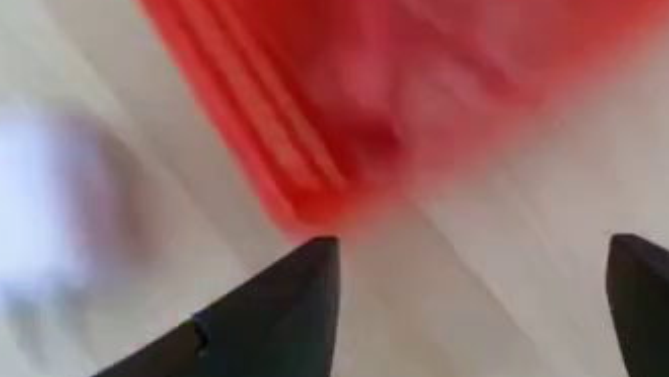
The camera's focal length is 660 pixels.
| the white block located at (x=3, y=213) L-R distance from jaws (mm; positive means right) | -112 |
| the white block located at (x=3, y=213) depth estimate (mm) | 159 |
